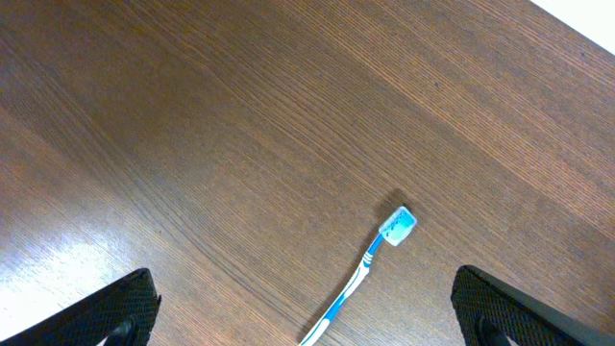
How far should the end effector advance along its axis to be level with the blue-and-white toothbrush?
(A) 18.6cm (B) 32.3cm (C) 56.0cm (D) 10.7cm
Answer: A
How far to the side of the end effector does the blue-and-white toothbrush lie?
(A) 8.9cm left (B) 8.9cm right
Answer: B
